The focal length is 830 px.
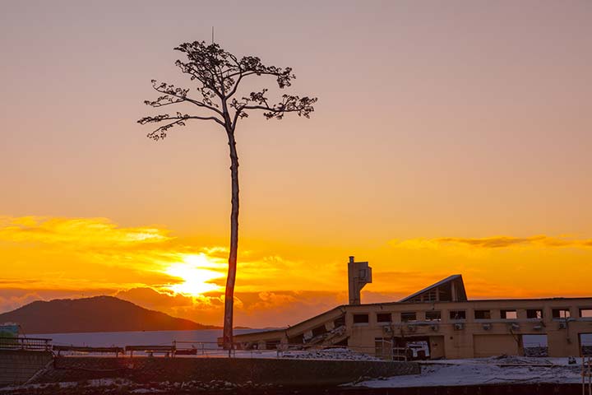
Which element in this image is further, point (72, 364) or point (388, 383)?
point (388, 383)

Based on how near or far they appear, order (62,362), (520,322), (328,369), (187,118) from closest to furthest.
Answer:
(62,362)
(328,369)
(187,118)
(520,322)

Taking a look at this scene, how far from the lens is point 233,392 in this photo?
153 feet

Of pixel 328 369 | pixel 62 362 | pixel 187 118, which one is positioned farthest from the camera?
pixel 187 118

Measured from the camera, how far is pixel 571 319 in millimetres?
78625

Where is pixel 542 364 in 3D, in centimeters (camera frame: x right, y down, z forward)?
(1894, 1280, 6400)

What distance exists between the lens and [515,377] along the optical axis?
56.2 m

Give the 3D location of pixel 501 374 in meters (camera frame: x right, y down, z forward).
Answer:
(14.31, 12.31, 57.81)

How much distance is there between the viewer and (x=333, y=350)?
196 feet

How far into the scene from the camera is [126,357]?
44.1 metres

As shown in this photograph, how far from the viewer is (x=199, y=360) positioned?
46.0 meters

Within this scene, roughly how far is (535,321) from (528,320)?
0.68 meters

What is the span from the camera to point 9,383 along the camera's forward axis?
4112 centimetres

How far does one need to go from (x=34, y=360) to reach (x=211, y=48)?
88.2 feet

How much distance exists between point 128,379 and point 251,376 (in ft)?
23.8

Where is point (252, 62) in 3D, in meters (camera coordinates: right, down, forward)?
(-3.15, -9.64, 59.66)

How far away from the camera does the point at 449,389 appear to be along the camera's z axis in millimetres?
52031

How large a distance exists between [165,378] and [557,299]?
151 feet

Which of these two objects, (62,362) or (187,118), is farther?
(187,118)

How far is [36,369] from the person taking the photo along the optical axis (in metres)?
42.2

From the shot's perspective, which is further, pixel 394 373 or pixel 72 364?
pixel 394 373

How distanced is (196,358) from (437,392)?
51.7 ft

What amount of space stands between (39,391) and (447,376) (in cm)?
2866
